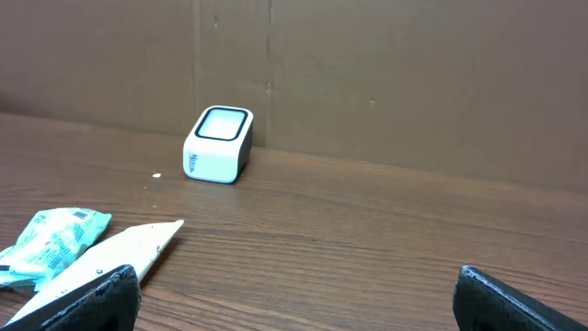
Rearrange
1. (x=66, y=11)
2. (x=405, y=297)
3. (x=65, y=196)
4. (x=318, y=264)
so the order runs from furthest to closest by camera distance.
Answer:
1. (x=66, y=11)
2. (x=65, y=196)
3. (x=318, y=264)
4. (x=405, y=297)

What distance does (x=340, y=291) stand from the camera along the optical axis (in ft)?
1.099

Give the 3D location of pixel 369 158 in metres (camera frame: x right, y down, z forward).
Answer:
(0.147, -0.014, 0.634)

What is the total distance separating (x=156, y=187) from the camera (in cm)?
49.3

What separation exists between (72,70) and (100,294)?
77.1 cm

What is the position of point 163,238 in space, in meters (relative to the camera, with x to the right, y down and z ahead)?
(-0.139, 0.078, 0.347)

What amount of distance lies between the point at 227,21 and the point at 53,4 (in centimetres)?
36.0

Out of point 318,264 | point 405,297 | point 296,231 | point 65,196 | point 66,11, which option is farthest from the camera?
point 66,11

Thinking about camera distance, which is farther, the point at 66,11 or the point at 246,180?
the point at 66,11

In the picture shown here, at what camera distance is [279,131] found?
64.7 cm

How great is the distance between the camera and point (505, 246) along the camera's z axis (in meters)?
0.421

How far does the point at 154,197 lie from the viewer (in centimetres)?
46.6

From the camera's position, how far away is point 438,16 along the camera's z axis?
0.520m

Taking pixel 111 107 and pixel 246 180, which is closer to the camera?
pixel 246 180

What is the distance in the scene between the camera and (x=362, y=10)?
536mm

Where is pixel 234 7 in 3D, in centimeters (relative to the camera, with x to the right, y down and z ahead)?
(-10.4, -27.8, 57.1)

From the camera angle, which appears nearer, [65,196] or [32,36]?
[65,196]

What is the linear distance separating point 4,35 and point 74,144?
31.1cm

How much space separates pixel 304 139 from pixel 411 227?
28.0cm

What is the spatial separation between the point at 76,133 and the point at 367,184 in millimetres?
589

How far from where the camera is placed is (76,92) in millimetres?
701

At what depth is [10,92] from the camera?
734 mm

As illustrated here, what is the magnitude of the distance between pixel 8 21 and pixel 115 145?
0.359 metres
